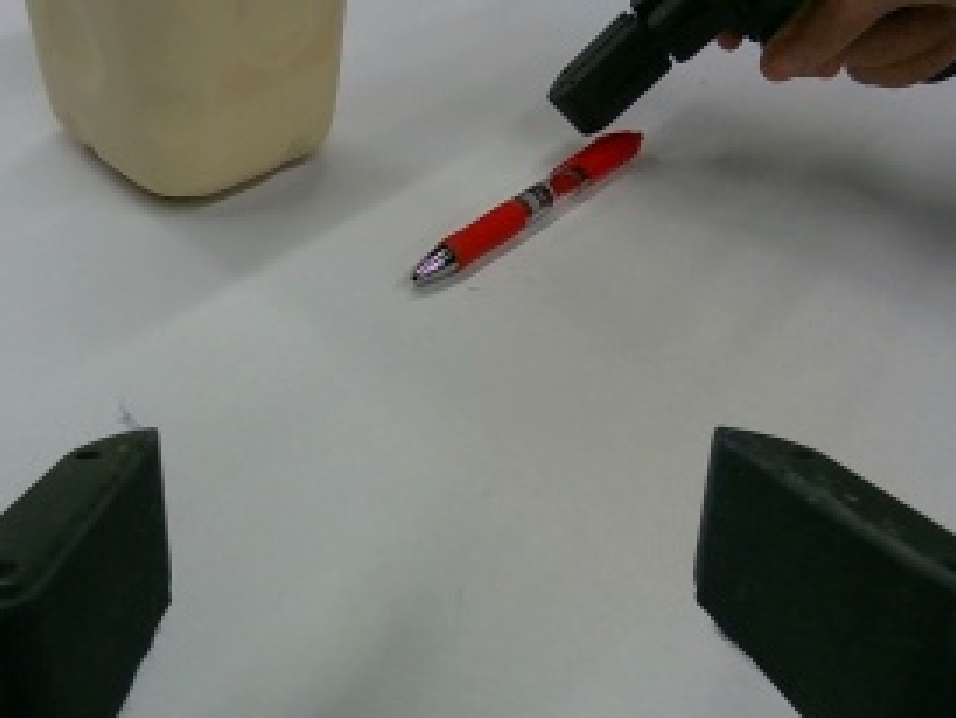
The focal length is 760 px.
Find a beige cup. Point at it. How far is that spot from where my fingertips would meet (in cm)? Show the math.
Where the fingertips would meet: at (439, 471), depth ≈ 11.4 cm
Beige cup: at (190, 82), depth ≈ 22.4 cm
Forward = object depth − fingertip depth = 22.4 − 11.4 = 11.0 cm
Right of the fingertips ≈ -6.4 cm
Down from the fingertips ≈ -10.8 cm
Total distance = √(forward² + right² + down²) = √(11.0² + (-6.4)² + (-10.8)²) = 16.7 cm
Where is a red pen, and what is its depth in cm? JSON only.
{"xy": [614, 148], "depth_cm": 30.5}
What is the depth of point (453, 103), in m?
0.34
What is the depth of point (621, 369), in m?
0.23
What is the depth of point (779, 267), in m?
0.28
